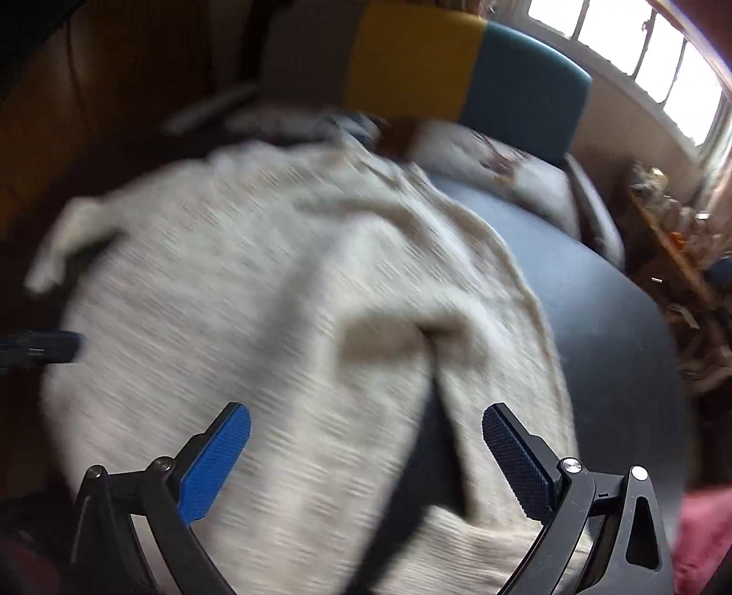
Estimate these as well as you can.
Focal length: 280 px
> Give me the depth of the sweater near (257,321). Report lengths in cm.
22.3 cm
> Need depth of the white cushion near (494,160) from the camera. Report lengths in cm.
57.4 cm
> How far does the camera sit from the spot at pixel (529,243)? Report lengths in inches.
13.2 in
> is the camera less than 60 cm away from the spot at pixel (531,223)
yes
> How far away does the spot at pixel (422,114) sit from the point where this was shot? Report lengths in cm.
68.5 cm
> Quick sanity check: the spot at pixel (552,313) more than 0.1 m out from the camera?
yes
